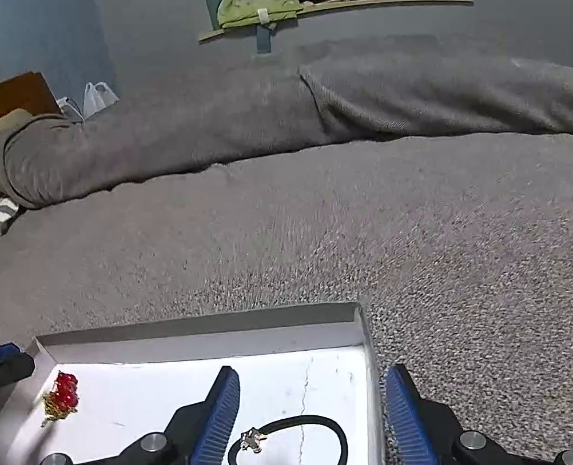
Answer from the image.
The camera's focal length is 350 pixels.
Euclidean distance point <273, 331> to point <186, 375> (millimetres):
70
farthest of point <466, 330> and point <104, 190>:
point <104, 190>
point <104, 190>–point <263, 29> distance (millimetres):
1578
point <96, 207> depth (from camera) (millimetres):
623
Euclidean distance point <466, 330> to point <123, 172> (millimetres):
691
